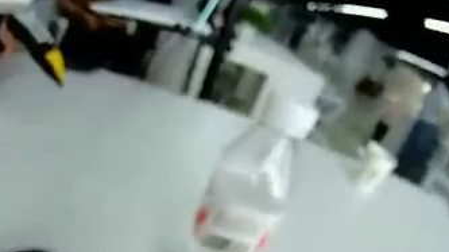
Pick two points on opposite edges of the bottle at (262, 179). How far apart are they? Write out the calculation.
True size ≈ 4.8 cm
Edges: (220, 161), (288, 190)
Size in pixels = √((288 - 220)² + (190 - 161)²) = 74 px
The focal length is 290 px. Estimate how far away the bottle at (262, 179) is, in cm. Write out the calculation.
Distance = focal length · true size / size in pixels = 290 · 4.8 / 74 = 18.8 cm
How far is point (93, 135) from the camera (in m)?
0.378
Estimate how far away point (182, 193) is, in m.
0.339
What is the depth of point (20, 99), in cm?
39.5
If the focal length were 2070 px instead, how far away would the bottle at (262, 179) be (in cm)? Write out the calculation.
Distance = focal length · true size / size in pixels = 2070 · 4.8 / 74 = 134.3 cm
